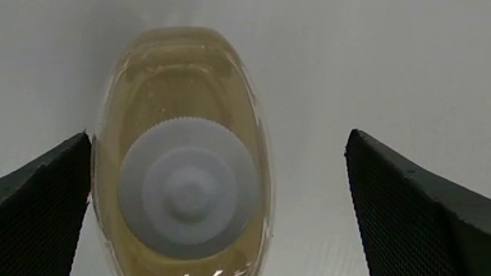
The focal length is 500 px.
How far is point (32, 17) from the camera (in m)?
0.282
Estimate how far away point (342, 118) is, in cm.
29.5
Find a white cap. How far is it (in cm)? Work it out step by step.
Position in the image: (189, 180)
Endpoints: (138, 138), (237, 237)
Apparent size = √((237 - 138)² + (237 - 138)²) = 140 px
Real size ≈ 3.0 cm
Depth = focal length · real size / apparent size = 500 · 3.0 / 140 = 10.7 cm
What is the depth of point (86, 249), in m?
0.273
